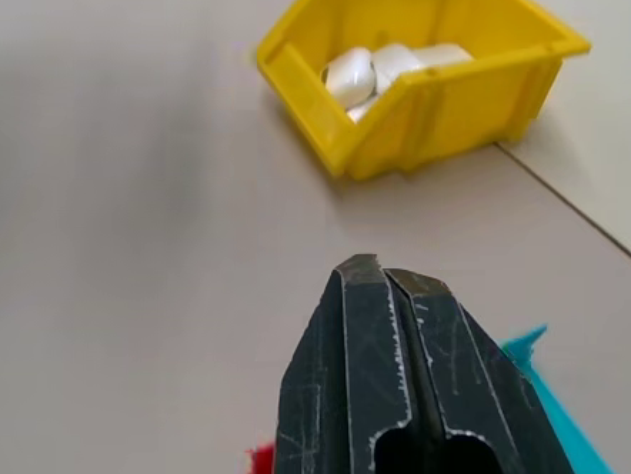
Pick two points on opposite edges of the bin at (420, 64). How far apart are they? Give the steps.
Actual size ≈ 19.1 cm
Endpoints: (275, 90), (580, 36)
Size in the image = sqrt((580 - 275)^2 + (90 - 36)^2) = 310 px
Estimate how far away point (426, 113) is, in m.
0.304
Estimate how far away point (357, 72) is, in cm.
34.9
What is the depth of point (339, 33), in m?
0.365
